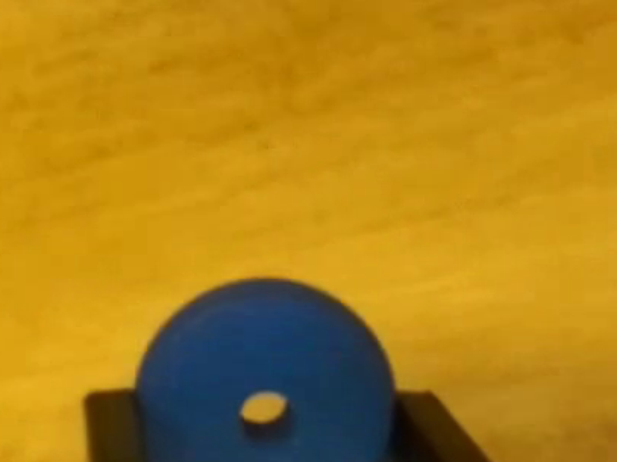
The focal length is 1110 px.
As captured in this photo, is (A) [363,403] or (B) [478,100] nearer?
(A) [363,403]

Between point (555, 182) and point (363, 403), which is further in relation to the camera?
point (555, 182)

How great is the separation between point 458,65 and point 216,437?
11.0 cm

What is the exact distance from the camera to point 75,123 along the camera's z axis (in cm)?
24.5

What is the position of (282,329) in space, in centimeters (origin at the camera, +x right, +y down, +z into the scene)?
(-0.4, 1.4, 16.0)

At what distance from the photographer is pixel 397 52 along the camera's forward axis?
0.785 feet

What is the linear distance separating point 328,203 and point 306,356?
90 mm

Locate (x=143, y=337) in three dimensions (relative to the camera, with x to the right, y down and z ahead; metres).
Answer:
(-0.038, 0.024, 0.256)

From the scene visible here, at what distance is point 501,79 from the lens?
0.789 feet

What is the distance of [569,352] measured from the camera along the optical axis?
25.3 cm

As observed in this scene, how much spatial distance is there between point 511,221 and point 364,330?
0.092m

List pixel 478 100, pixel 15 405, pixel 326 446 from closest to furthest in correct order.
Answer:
1. pixel 326 446
2. pixel 478 100
3. pixel 15 405

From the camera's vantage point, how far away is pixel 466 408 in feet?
0.842

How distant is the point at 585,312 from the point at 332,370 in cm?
10.4

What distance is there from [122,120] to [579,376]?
0.371 feet

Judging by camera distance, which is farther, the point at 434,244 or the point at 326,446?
the point at 434,244

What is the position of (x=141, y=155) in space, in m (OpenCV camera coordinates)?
(-0.037, -0.017, 0.246)

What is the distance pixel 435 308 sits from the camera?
0.252 metres

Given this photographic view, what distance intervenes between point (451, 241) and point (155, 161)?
0.065m

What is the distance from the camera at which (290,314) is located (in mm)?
160

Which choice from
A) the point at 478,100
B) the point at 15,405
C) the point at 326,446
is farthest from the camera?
the point at 15,405

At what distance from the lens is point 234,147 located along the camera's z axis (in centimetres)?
24.5

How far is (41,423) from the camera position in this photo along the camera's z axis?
0.863ft
